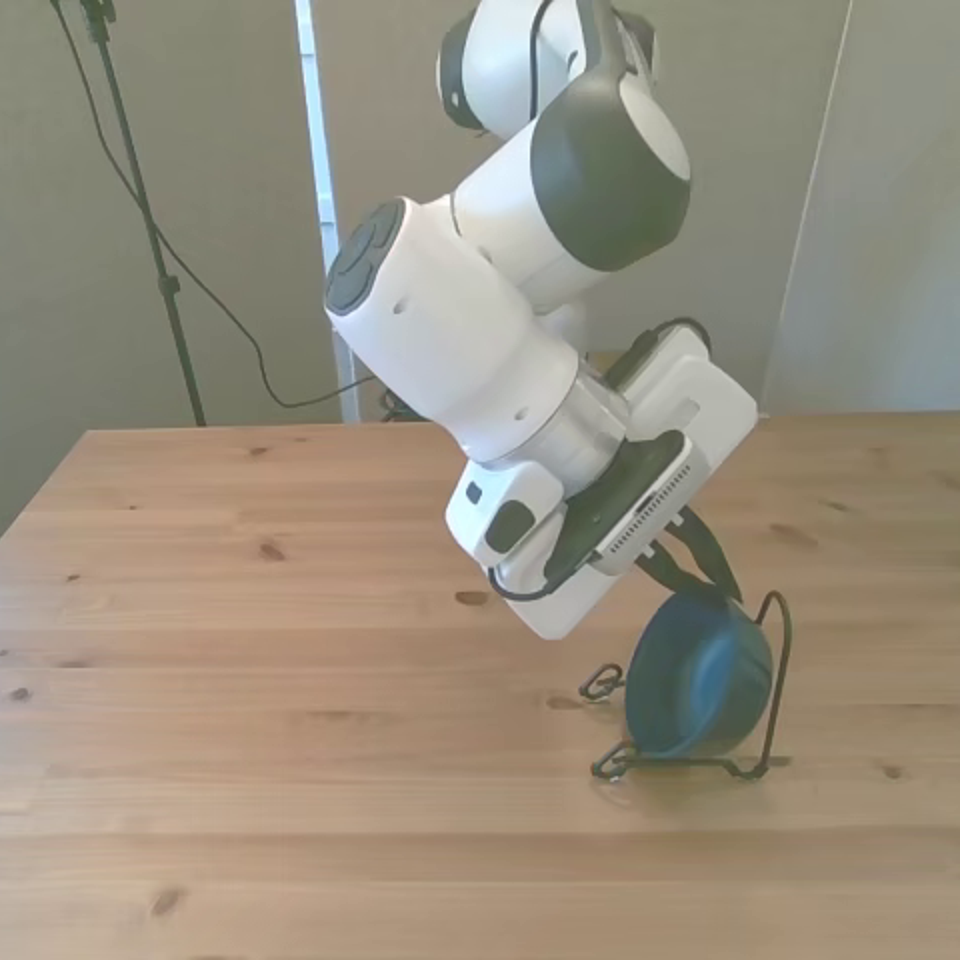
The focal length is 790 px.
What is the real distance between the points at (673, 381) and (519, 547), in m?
0.134
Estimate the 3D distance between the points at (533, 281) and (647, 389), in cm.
9.3
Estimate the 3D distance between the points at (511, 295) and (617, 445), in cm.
11.2
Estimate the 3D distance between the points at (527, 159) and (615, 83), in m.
0.059
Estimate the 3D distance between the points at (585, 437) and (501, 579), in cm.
10.1
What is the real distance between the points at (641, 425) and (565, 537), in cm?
8.2
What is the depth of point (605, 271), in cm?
44.5
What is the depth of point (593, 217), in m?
0.405
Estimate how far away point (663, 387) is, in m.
0.466
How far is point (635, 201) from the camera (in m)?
0.401
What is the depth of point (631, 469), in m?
0.482
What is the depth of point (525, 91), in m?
0.574
